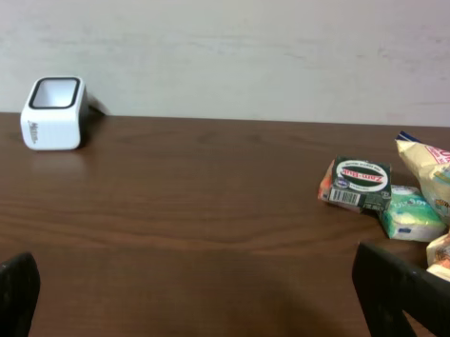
how much do we shift the wrist sideways to center the fingers on the green packet at column 411, row 221
(Unit: centimeters)

24.0 centimetres to the right.

what is distance of the green packet at column 411, row 221 to the camera
(Unit: centimeters)

33.2 centimetres.

Quick check: fingertips to the barcode label, along the approach axis, how far (centimeters)?

25.0 centimetres.

Where is the barcode label left-right relative to the gripper fingers, and how far (centimeters)?

18.3 centimetres to the right.

